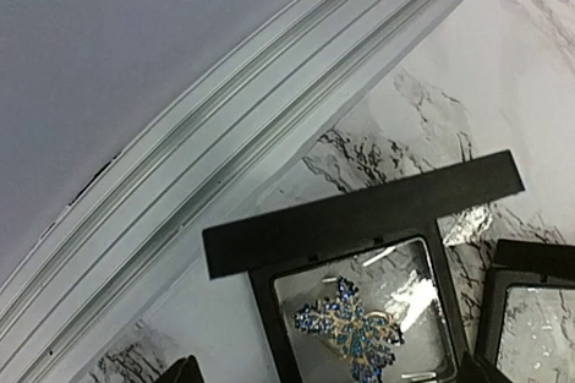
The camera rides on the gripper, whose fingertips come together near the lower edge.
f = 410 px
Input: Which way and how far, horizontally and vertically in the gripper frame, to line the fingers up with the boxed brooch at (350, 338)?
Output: Right: 0.7cm, down: 2.6cm
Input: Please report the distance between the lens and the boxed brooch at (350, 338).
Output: 13.8cm
